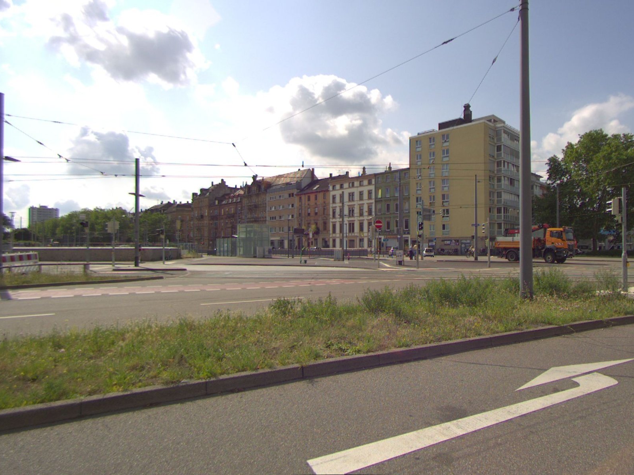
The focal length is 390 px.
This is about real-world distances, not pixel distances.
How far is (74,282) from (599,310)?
15569 millimetres

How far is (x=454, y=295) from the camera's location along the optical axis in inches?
346

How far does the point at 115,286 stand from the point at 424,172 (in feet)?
226

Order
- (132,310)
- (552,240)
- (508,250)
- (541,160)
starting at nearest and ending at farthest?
(132,310), (552,240), (508,250), (541,160)

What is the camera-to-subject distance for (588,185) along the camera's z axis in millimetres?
58929

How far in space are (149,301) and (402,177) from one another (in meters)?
73.2

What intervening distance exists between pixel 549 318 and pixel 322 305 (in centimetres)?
403

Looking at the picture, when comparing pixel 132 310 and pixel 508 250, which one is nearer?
pixel 132 310

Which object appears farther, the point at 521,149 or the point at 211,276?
the point at 211,276

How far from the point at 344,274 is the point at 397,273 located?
2.81m

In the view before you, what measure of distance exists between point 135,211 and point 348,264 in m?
15.3

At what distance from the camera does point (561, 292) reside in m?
9.75

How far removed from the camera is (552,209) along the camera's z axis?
2452 inches

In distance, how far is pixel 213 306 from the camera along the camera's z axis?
9.42 m

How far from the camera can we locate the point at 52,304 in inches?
368

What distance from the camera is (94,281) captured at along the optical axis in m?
14.9

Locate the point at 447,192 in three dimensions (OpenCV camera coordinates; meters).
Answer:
(24.21, -7.96, 70.99)

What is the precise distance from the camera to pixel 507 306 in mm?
7229

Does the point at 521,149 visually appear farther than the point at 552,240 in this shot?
No

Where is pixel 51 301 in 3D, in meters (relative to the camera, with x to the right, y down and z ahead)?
(-6.53, 1.51, 10.09)

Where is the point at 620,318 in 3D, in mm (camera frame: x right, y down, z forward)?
(5785, 1492, 7053)

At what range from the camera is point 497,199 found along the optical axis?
6863 centimetres

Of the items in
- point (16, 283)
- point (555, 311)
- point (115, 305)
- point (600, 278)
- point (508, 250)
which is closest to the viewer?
point (555, 311)
